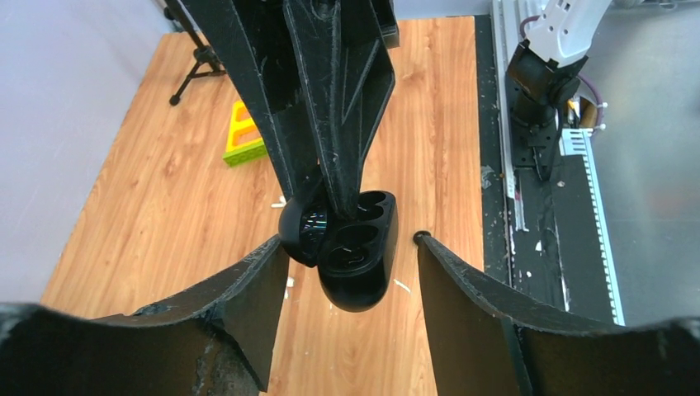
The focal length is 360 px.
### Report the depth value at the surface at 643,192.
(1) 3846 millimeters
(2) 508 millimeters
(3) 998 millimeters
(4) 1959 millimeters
2

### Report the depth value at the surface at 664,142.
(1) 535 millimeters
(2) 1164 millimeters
1

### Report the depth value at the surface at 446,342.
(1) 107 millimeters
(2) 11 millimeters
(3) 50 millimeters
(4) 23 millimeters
1

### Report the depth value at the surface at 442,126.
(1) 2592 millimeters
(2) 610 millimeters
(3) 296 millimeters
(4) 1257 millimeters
2

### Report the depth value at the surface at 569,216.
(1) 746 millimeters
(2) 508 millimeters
2

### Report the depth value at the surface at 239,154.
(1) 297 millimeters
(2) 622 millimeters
2

